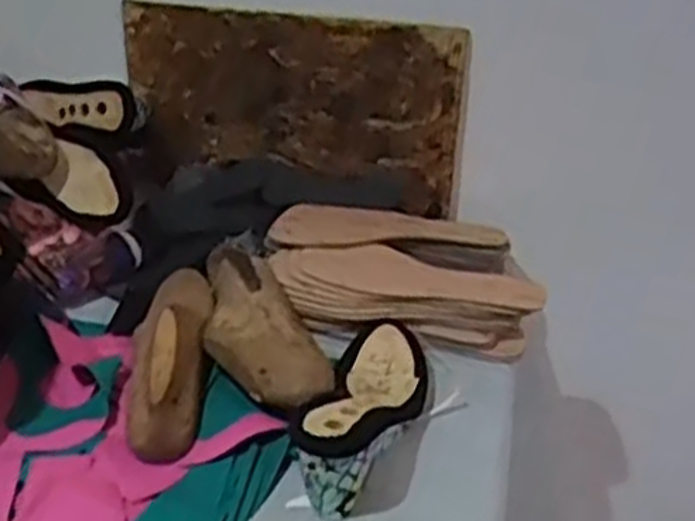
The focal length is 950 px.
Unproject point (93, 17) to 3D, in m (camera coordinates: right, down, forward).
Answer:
(-0.264, -0.254, 0.973)

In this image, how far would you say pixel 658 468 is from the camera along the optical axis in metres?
1.161

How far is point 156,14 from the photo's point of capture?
0.943m

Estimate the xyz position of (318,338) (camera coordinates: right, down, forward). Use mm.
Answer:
(-28, 74, 911)

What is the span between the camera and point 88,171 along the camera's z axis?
92.1 centimetres

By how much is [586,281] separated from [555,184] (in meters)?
0.117

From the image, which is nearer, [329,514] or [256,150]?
[329,514]

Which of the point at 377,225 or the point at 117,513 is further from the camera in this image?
the point at 377,225

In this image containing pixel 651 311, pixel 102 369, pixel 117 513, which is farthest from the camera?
pixel 651 311

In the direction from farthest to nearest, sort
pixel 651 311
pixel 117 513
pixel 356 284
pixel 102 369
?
1. pixel 651 311
2. pixel 356 284
3. pixel 102 369
4. pixel 117 513

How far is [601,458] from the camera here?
1.165 m

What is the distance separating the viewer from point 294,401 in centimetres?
78.4

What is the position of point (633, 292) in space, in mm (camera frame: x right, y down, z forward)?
(294, 33, 994)

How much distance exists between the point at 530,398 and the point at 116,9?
64.3 cm

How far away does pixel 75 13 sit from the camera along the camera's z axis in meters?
0.981

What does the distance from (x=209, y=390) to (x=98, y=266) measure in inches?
7.79

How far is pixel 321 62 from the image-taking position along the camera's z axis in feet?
3.032

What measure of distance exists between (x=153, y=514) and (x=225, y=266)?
0.884 ft

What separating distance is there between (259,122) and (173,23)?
13.4 centimetres

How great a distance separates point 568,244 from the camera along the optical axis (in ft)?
3.382

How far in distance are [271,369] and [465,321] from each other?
0.195 meters

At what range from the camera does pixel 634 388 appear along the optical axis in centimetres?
110.0
